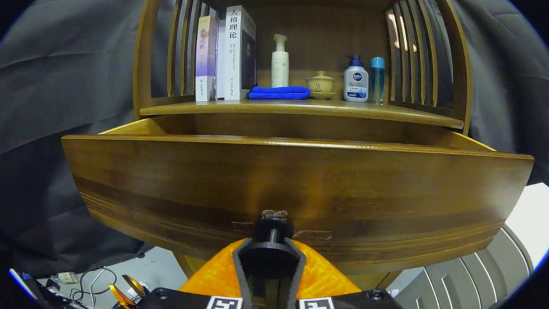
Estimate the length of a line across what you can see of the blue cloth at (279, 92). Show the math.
Actual size ≈ 13.1 cm
Edges: (249, 92), (310, 92)
Size in pixels = 310 - 249 = 61 px
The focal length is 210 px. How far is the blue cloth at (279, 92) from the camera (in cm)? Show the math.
Depth = focal length * actual size / size in pixels = 210 * 13.1 / 61 = 45.1 cm
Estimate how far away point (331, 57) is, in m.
0.51
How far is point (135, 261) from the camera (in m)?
0.75
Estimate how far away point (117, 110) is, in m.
0.65
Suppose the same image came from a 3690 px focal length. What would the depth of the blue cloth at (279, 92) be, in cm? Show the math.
Depth = focal length * actual size / size in pixels = 3690 * 13.1 / 61 = 792.4 cm
